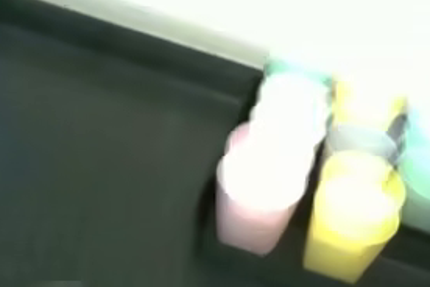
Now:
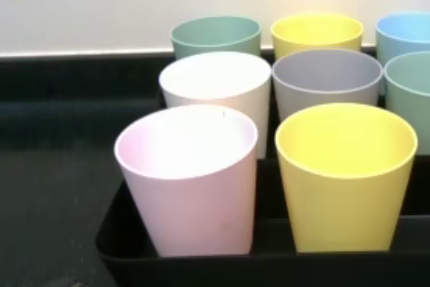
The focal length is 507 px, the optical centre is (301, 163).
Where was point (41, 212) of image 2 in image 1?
[147, 170]
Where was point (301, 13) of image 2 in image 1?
[362, 71]
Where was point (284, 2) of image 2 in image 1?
[353, 60]
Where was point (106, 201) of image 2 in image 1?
[190, 175]
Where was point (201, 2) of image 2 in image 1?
[293, 39]
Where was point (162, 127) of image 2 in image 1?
[249, 159]
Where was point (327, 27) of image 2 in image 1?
[378, 88]
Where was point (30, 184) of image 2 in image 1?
[141, 143]
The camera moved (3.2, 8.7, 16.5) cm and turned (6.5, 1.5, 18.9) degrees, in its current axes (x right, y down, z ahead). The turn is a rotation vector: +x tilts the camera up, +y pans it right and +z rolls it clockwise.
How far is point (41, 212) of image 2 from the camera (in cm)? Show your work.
Same point in image 1: (147, 170)
Lens distortion: small
With the camera's turn undone = (147, 170) rotated by (-6.5, -1.5, -18.9) degrees = (151, 280)
Parallax in x = 151 - 41 = 110 px
Pixels from centre = 151 - 301 = -150 px
Depth = (focal length · move right - pixels from centre · move ahead) / parallax = (507 · 3.2 - (-150) · 16.5) / 110 = (1622.4 - (-2475)) / 110 = 4097.4 / 110 = 37.2 cm
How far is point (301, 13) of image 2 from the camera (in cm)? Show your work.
Same point in image 1: (362, 71)
Lens distortion: small
With the camera's turn undone = (362, 71) rotated by (-6.5, -1.5, -18.9) degrees = (325, 116)
Parallax in y = 116 - 13 = 103 px
Pixels from centre = 116 - 163 = -47 px
Depth = (focal length · move down - pixels from centre · move ahead) / parallax = (507 · 8.7 - (-47) · 16.5) / 103 = (4410.9 - (-775.5)) / 103 = 5186.4 / 103 = 50.4 cm
